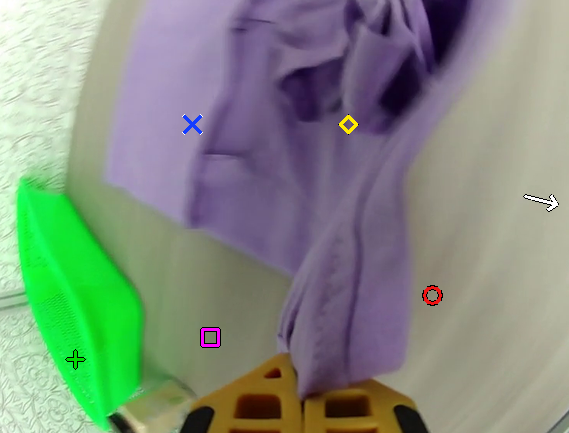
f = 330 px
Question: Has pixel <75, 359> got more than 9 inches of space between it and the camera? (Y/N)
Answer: Y

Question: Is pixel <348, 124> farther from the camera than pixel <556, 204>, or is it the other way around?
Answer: pixel <348, 124>

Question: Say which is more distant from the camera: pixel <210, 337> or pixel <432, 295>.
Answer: pixel <210, 337>

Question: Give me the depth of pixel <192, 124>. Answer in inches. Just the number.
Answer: 10.0

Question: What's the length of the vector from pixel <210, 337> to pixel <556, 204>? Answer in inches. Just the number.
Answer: 11.1

